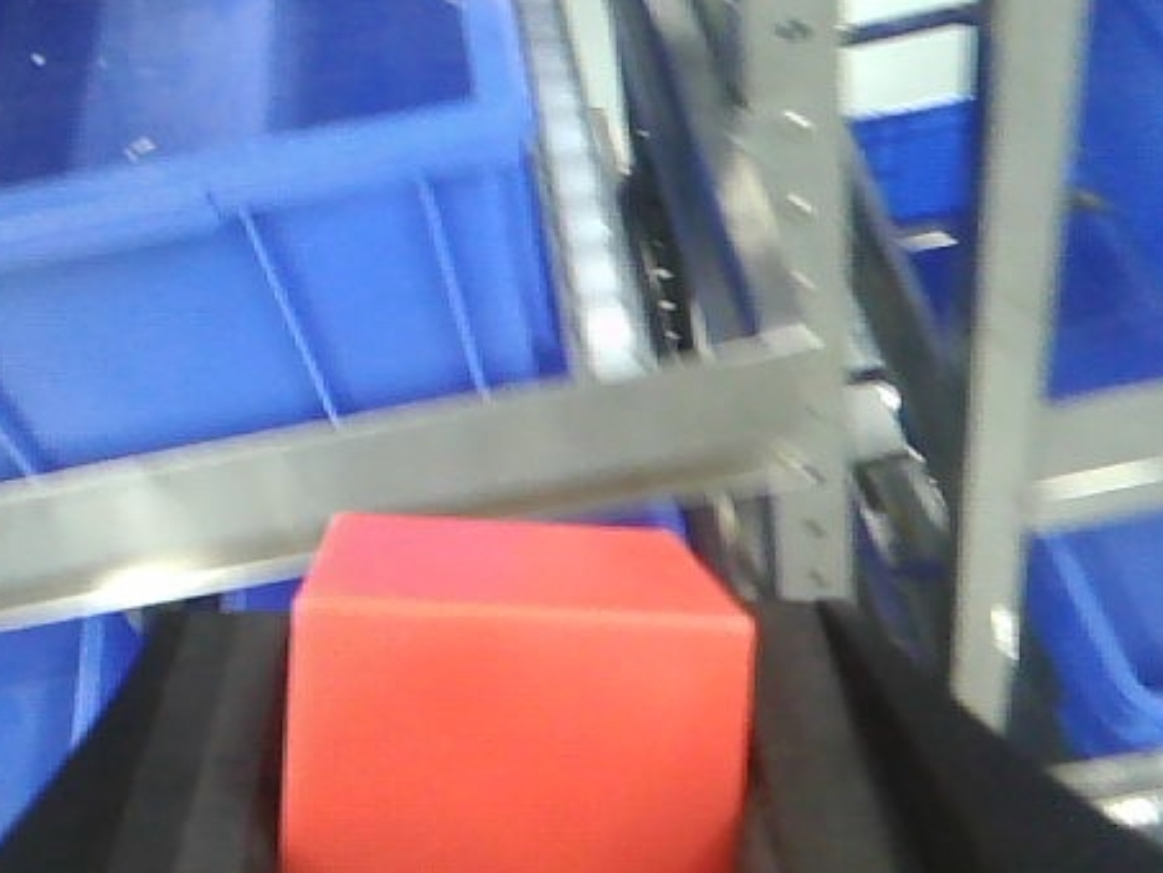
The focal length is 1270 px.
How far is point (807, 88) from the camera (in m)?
0.579
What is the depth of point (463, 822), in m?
0.088
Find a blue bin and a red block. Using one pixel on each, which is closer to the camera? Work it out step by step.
Blue bin: pixel (106, 106), depth ≈ 79.7 cm
Red block: pixel (517, 697), depth ≈ 8.6 cm
Compare the depths: 8.6 < 79.7
Closer: red block
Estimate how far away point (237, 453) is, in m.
0.556
